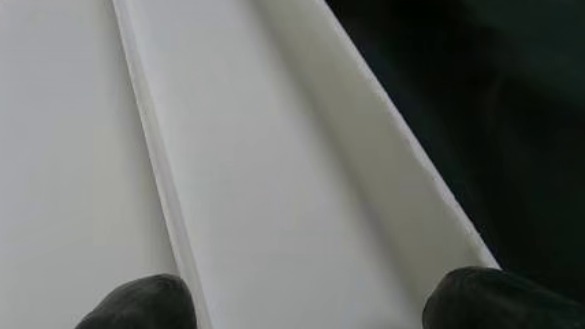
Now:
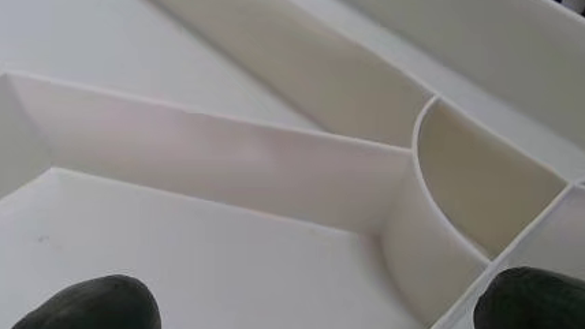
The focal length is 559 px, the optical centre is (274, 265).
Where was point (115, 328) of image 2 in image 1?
on the gripper
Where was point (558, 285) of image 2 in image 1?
on the gripper
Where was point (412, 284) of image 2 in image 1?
out of view
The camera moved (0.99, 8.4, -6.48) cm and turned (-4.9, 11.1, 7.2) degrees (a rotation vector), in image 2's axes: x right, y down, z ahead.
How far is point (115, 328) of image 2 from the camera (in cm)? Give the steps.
Match in image 1: it moves with the camera, so can't triangulate
Estimated depth ≈ 8.2 cm
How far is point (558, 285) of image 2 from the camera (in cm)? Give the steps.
Match in image 1: it moves with the camera, so can't triangulate
Estimated depth ≈ 8.2 cm
